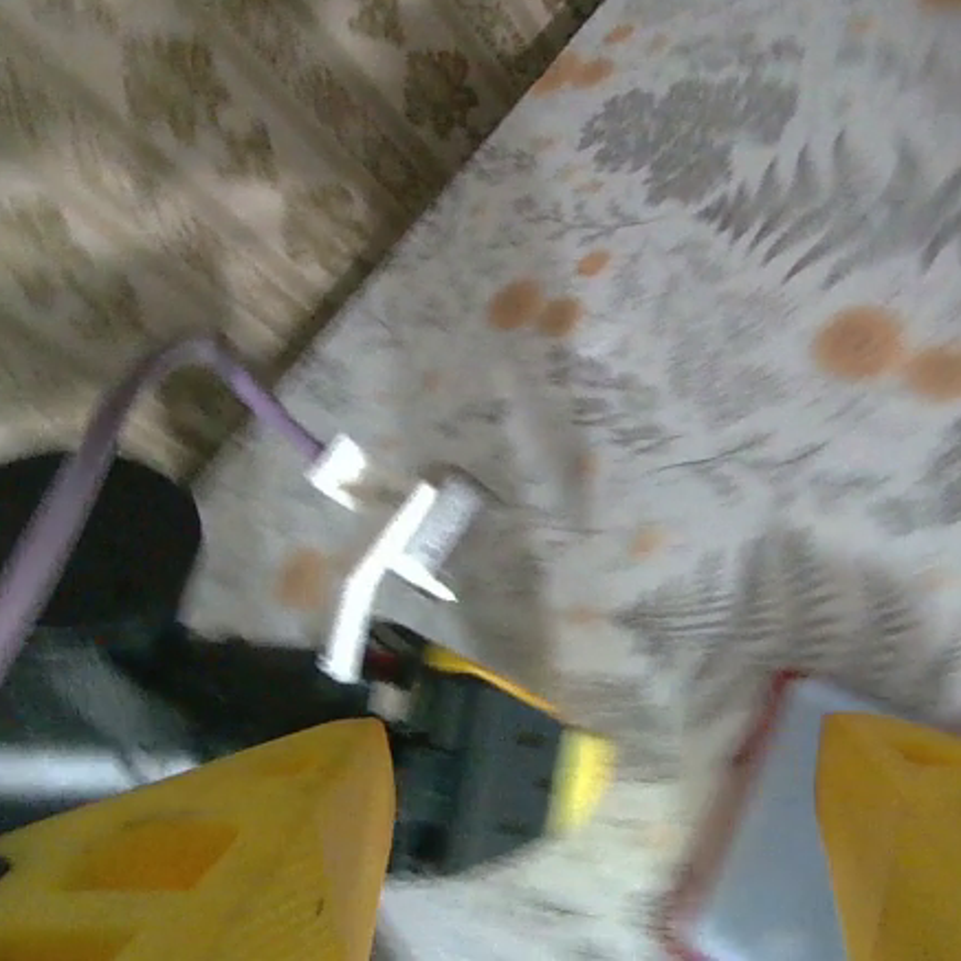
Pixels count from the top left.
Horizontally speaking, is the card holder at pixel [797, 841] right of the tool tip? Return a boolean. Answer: true
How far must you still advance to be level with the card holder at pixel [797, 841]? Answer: 13.2 cm from the fingertips.
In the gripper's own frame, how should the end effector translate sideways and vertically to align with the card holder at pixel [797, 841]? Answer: It's 6.8 cm right and 17.4 cm down.
